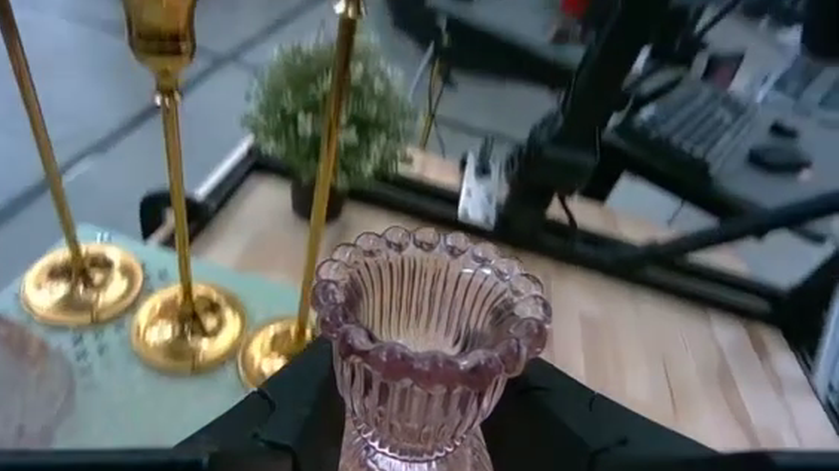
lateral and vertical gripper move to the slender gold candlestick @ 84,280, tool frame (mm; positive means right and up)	(-182, -50)
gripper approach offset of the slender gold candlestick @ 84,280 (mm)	172
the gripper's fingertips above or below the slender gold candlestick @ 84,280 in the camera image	below
